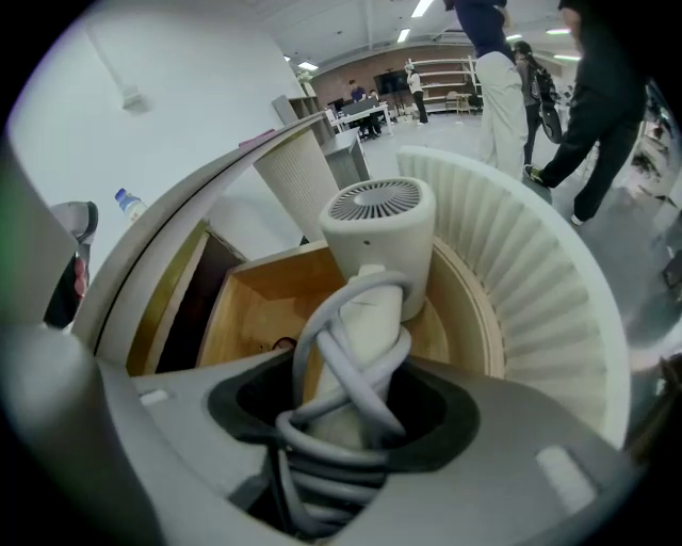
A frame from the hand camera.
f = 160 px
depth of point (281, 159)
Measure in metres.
About 0.480 metres
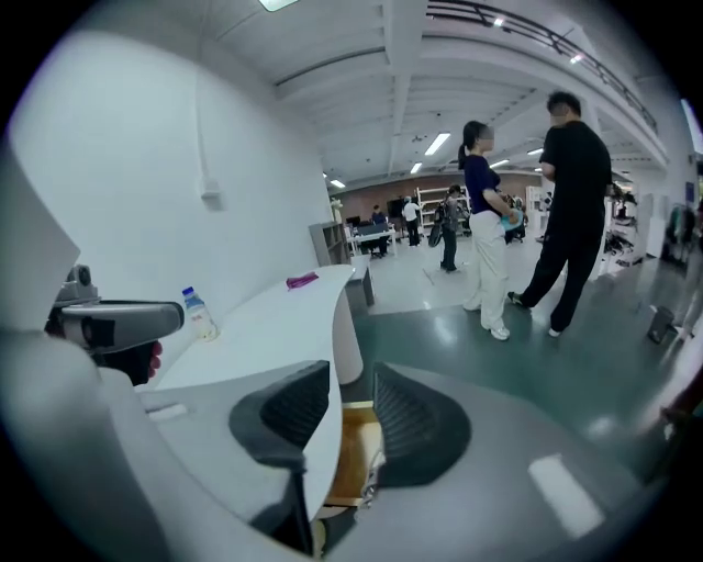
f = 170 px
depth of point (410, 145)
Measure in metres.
About 3.188 metres
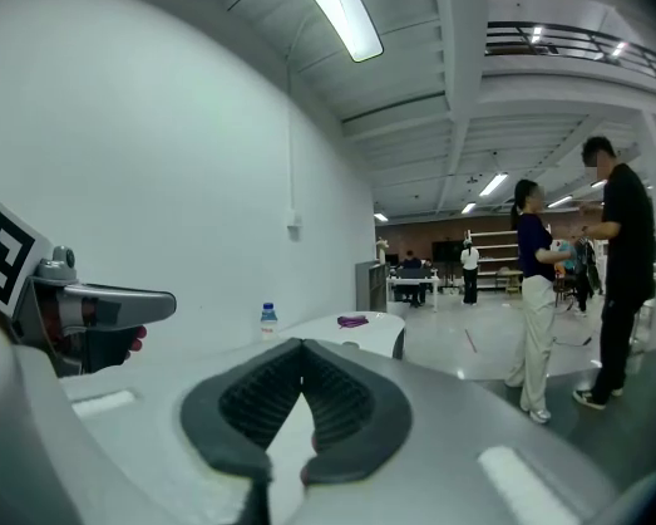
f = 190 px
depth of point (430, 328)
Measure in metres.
About 3.205 metres
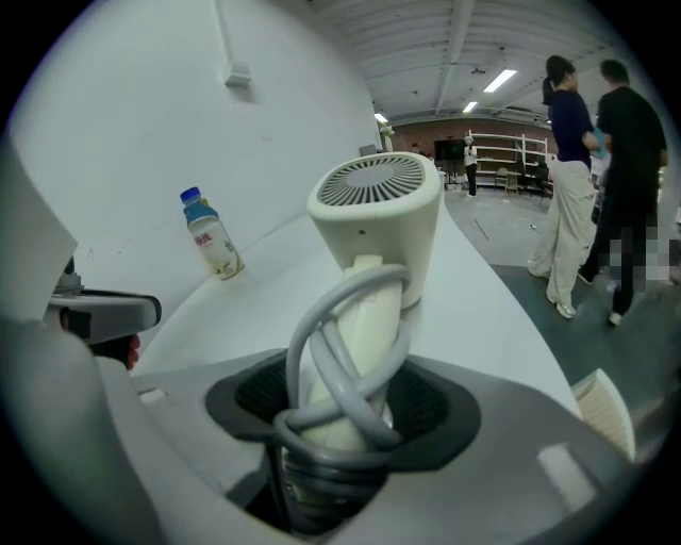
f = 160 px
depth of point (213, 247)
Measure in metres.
About 0.264 metres
